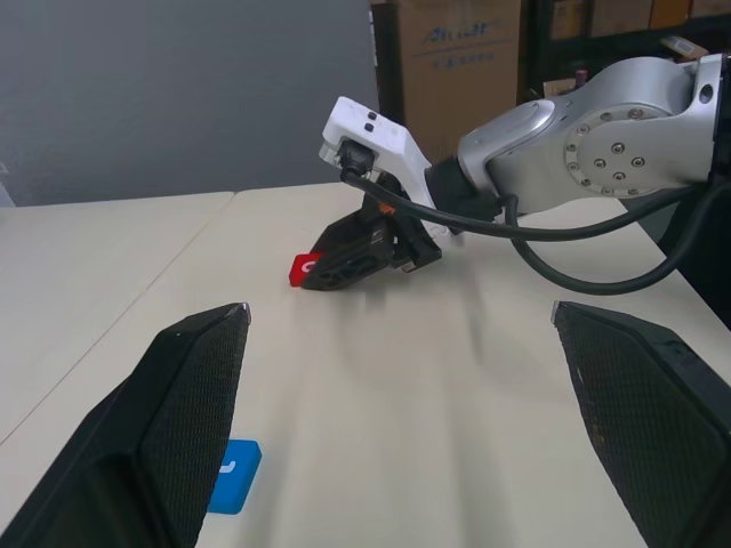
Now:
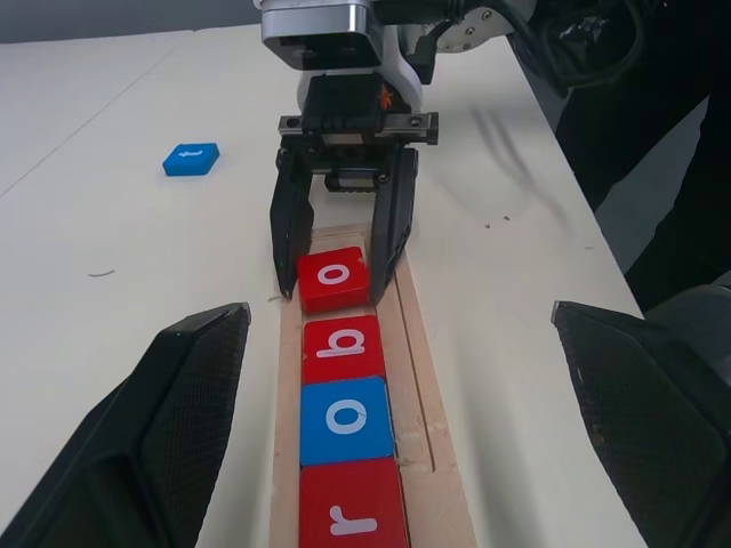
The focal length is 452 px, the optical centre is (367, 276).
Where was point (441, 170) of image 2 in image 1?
[589, 483]
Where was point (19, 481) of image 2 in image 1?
out of view
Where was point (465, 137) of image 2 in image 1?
hidden
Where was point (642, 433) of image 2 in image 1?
on the gripper
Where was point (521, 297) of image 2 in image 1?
out of view
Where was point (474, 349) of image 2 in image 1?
out of view
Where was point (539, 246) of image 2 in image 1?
out of view
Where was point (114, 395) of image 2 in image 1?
on the gripper
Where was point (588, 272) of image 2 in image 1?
out of view
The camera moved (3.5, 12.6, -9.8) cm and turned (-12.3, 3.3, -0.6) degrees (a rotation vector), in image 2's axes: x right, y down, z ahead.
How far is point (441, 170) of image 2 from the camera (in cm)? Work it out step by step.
Same point in image 1: (589, 483)
Lens distortion: small
With the camera's turn undone = (589, 483) rotated by (12.3, -3.3, 0.6) degrees = (542, 373)
Shift in y = 373 - 170 = 203 px
Pixels from centre = 373 - 276 = 97 px
Depth = (focal length * move down - pixels from centre * move ahead) / shift = (452 * 12.6 - 97 * (-9.8)) / 203 = (5695.2 - (-950.6)) / 203 = 6645.8 / 203 = 32.7 cm
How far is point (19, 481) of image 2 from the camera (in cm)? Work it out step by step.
Same point in image 1: out of view, so can't triangulate
Depth ≈ 18.5 cm
